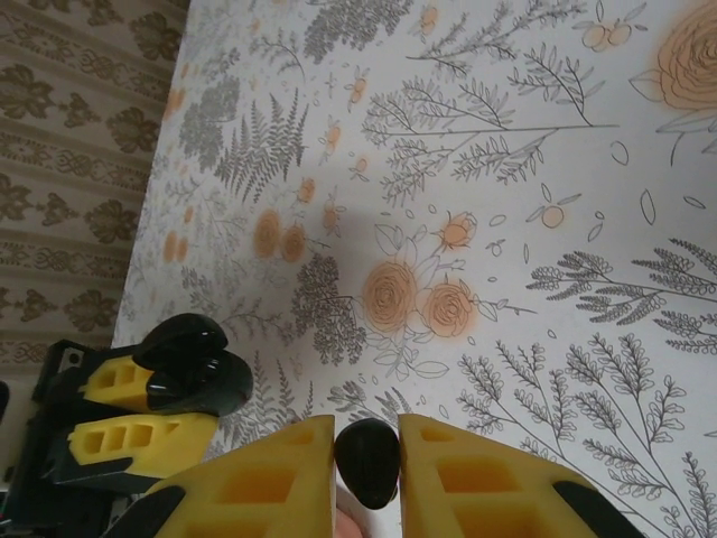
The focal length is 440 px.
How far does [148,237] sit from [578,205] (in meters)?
0.547

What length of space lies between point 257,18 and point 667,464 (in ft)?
1.545

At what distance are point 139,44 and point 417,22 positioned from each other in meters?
0.548

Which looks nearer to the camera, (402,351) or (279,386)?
(402,351)

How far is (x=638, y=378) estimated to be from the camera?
15.2cm

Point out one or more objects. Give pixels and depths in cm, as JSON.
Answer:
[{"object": "small black earbud", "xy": [370, 465], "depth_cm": 8.4}]

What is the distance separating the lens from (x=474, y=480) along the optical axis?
0.072 meters

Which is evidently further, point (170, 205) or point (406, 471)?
point (170, 205)

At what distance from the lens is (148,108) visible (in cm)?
66.0

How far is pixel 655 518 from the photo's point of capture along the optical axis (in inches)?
5.63

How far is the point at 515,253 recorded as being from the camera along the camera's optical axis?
0.634ft

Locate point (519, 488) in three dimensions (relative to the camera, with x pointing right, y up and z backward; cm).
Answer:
(2.3, -3.2, -6.2)

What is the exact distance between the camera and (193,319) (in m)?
0.195

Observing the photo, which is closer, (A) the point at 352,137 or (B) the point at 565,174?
(B) the point at 565,174

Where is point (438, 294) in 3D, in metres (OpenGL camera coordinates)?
(0.039, -0.013, -0.221)

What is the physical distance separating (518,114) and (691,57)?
6.6 centimetres

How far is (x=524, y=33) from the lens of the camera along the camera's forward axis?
8.11 inches

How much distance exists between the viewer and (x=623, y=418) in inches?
6.06
